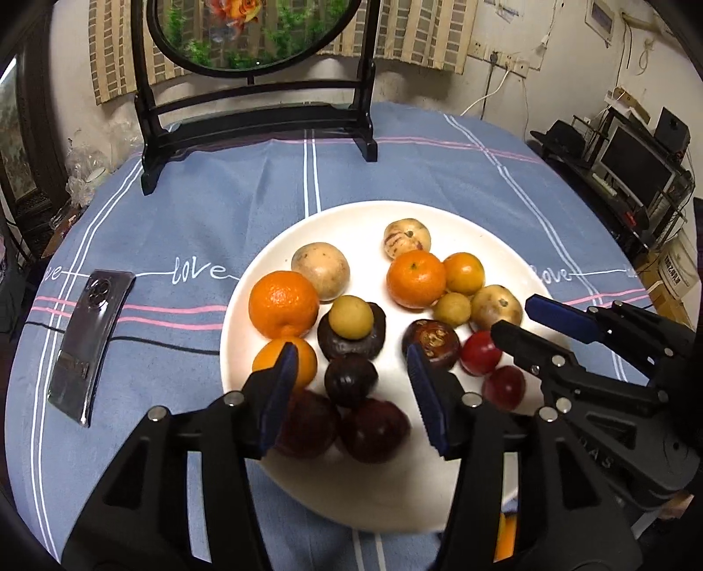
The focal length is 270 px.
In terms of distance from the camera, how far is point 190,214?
0.839 ft

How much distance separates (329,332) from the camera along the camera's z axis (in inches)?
6.47

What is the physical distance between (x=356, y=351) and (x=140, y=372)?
16.9 cm

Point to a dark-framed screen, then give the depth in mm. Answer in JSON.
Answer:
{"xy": [259, 127], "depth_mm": 346}

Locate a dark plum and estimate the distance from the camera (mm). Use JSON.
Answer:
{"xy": [350, 380], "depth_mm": 131}

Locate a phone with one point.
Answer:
(88,337)

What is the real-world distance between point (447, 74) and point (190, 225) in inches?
42.89

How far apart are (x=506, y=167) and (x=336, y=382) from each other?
0.443 m

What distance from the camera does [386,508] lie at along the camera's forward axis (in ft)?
0.350

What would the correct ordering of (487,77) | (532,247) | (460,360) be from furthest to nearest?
(487,77)
(532,247)
(460,360)

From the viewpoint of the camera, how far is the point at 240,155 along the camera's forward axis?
34.1 centimetres

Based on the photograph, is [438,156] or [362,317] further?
[438,156]

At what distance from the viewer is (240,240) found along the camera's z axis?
0.237 metres

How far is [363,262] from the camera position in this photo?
8.93 inches

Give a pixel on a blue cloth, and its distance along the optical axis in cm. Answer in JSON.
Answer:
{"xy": [219, 211], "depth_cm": 25.9}

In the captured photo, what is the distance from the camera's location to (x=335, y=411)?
12.7cm

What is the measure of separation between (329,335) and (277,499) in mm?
111

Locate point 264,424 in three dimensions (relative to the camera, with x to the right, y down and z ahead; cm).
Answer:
(-2.6, 4.4, 6.9)

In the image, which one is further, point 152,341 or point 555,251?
point 555,251

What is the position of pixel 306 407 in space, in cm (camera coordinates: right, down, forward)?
(-2.2, 6.2, 11.8)

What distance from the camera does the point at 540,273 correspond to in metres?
0.244
